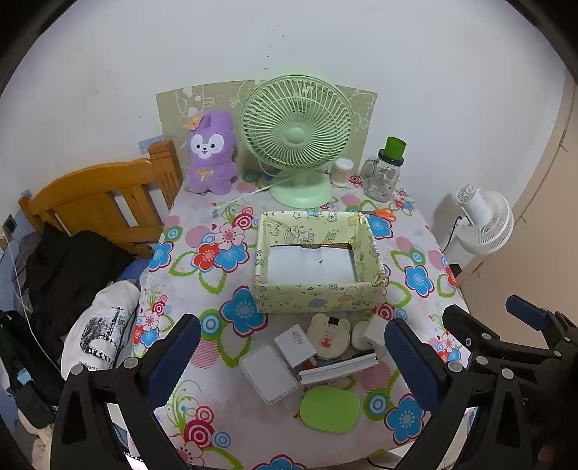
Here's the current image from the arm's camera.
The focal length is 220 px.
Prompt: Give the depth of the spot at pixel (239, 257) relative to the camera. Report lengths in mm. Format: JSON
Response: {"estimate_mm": 443}

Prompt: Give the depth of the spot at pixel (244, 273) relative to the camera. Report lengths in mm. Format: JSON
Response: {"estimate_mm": 421}

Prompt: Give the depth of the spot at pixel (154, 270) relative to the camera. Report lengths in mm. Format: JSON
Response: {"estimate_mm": 407}

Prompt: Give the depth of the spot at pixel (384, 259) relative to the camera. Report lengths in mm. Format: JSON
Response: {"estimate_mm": 463}

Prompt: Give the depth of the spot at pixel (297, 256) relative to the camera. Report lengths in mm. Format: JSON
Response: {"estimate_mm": 445}

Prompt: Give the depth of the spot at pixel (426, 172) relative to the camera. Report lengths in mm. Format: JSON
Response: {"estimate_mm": 677}

